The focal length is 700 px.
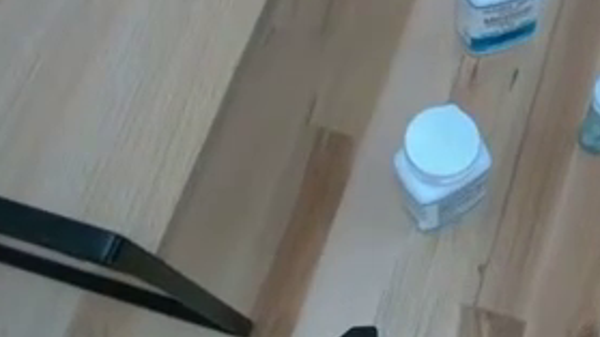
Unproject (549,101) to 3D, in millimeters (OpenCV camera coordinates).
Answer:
(164, -45, 445)

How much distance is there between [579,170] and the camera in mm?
423

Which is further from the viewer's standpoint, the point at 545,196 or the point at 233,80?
the point at 545,196

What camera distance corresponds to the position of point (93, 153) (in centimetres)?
31.1

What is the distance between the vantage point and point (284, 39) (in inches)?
19.57

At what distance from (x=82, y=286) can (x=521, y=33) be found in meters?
0.320

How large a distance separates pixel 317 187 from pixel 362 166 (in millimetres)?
32

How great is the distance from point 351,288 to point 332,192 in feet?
0.211

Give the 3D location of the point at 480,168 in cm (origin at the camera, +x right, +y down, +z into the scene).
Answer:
(9.8, 0.0, 37.0)

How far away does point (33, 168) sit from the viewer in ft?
1.026

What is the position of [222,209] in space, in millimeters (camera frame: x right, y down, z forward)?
(-47, 27, 457)

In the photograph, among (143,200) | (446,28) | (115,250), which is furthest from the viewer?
(446,28)

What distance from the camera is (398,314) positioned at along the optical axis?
411 millimetres

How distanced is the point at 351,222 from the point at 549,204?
12.5 centimetres

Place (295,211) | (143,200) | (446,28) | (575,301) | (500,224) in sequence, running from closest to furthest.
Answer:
1. (143,200)
2. (575,301)
3. (500,224)
4. (295,211)
5. (446,28)

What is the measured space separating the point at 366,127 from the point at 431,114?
99 mm

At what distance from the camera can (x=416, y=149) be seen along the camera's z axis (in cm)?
35.9

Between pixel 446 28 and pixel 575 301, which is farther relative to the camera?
pixel 446 28

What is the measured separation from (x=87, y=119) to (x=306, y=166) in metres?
0.169

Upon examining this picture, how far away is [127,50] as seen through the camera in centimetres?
32.9

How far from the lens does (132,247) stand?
268 millimetres

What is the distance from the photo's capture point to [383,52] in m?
0.480

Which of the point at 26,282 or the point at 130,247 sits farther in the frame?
the point at 26,282
